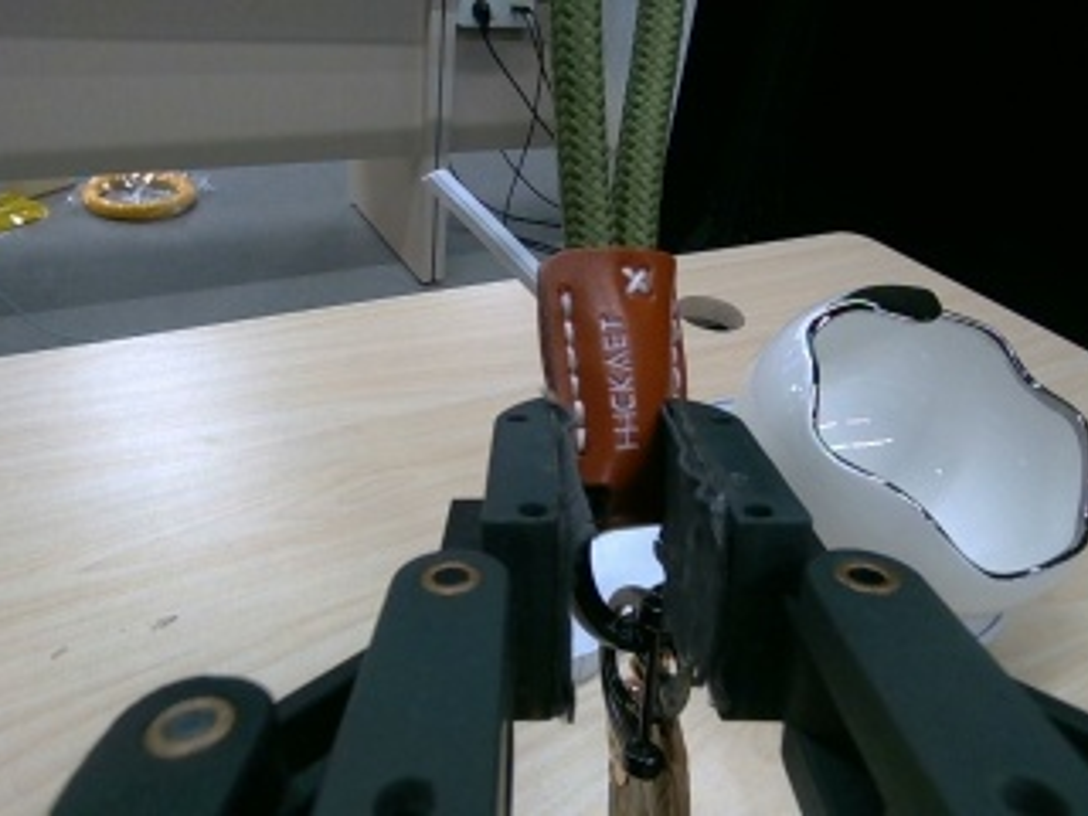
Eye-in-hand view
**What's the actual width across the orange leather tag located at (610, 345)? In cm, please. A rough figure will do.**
2

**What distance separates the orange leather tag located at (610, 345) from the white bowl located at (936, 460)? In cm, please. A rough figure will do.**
28

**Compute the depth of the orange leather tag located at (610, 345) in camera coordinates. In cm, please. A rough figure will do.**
11

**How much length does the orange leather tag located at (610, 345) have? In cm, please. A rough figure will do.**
4

